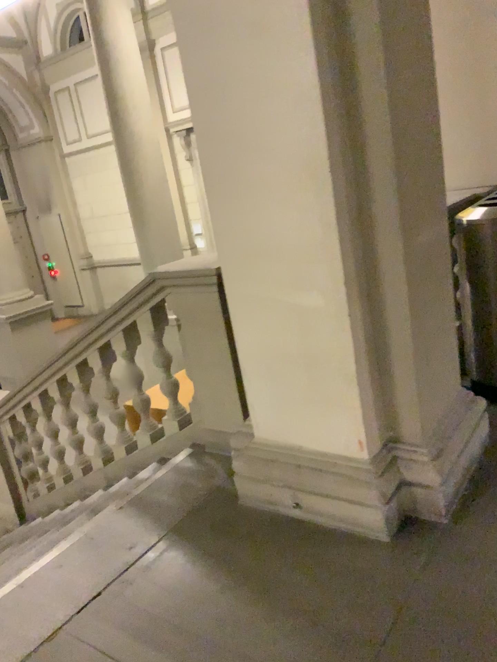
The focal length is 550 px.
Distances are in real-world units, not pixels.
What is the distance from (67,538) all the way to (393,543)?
1410mm

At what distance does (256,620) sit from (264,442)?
75 cm

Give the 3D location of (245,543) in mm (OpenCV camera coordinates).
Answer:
(-5, 864, 2176)

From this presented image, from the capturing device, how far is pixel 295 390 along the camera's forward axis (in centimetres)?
220

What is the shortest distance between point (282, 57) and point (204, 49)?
32 cm

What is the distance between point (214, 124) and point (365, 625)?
1.76 m

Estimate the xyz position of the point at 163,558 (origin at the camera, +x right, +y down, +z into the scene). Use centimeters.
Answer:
(-33, 92, 217)

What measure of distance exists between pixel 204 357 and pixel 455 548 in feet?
4.74

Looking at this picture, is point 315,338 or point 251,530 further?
point 251,530

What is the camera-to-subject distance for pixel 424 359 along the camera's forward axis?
209 cm

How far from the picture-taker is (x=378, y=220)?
1965 millimetres

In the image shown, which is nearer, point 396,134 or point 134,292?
point 396,134

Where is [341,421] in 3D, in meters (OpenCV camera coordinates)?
(0.36, 0.37, 2.11)

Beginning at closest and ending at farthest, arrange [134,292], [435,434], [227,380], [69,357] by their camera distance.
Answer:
1. [435,434]
2. [227,380]
3. [134,292]
4. [69,357]

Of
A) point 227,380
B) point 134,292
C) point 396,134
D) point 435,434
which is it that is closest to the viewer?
point 396,134

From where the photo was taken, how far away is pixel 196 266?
2.66 metres

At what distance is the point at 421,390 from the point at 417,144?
91cm

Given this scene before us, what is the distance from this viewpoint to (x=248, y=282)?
85.0 inches

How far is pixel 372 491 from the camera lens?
80.0 inches

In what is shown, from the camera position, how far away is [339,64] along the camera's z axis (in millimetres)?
1851

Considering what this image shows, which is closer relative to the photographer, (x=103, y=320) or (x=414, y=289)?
(x=414, y=289)

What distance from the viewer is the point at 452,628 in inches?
64.3

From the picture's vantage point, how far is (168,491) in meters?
2.63
